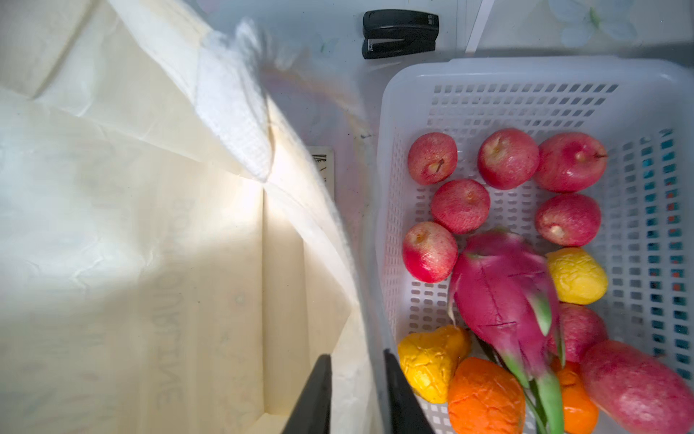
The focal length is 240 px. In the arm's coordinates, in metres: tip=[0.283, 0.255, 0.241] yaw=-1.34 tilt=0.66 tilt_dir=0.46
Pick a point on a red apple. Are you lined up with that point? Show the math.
Red apple: pixel (572, 166)
Going straight down, the gripper lands at: (380, 299)
Offset right in the picture ≈ 0.201 m
Offset up in the picture ≈ 0.131 m
Picture right, in the arm's axes = (cos(yaw), sin(yaw)) = (cos(-1.34), sin(-1.34)) = (0.229, -0.973)
Picture up, in the arm's axes = (-sin(yaw), cos(yaw)) = (0.973, 0.229)
Move = offset right * picture right + offset up * picture up = 0.201 * (0.229, -0.973) + 0.131 * (0.973, 0.229) = (0.173, -0.166) m
Target = tip + move = (0.283, 0.255) + (0.173, -0.166) = (0.456, 0.089) m
Distance to move = sqrt(0.173^2 + (-0.166)^2) = 0.240 m
Lined up (within 0.02 m)? 0.240 >= 0.02, so no
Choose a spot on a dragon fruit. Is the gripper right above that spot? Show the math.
Dragon fruit: pixel (502, 291)
Going straight down, the gripper lands at: (380, 299)
Offset right in the picture ≈ 0.111 m
Offset up in the picture ≈ 0.016 m
Picture right, in the arm's axes = (cos(yaw), sin(yaw)) = (cos(-1.34), sin(-1.34)) = (0.229, -0.973)
Picture up, in the arm's axes = (-sin(yaw), cos(yaw)) = (0.973, 0.229)
Move = offset right * picture right + offset up * picture up = 0.111 * (0.229, -0.973) + 0.016 * (0.973, 0.229) = (0.041, -0.104) m
Target = tip + move = (0.283, 0.255) + (0.041, -0.104) = (0.324, 0.151) m
Distance to move = sqrt(0.041^2 + (-0.104)^2) = 0.112 m
Lined up (within 0.02 m)? 0.112 >= 0.02, so no
